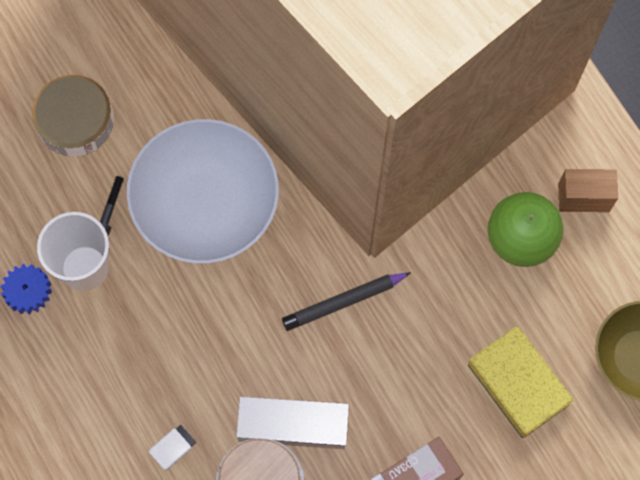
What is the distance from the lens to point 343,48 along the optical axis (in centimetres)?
122.4

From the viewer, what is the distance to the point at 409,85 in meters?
1.22

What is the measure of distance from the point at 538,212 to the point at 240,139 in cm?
32.6

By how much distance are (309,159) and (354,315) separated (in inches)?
7.04

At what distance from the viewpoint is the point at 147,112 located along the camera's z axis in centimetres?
164.7

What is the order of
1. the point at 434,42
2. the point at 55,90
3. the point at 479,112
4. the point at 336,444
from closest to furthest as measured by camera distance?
the point at 434,42, the point at 479,112, the point at 336,444, the point at 55,90

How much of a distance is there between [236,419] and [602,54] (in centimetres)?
115.6

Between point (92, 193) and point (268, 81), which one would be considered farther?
point (92, 193)

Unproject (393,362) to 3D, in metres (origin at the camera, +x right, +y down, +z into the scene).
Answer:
(0.077, 0.129, 1.569)

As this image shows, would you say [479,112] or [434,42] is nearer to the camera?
[434,42]

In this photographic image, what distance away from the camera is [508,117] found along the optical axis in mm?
1516

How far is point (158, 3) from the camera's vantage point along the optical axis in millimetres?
1607

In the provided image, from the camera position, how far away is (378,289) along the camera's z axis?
157.6 cm

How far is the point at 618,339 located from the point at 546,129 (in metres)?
0.25

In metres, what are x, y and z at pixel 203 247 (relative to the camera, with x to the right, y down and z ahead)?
(-0.124, 0.008, 1.591)

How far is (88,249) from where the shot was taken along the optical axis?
5.241 feet

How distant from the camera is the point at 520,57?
1.34 m
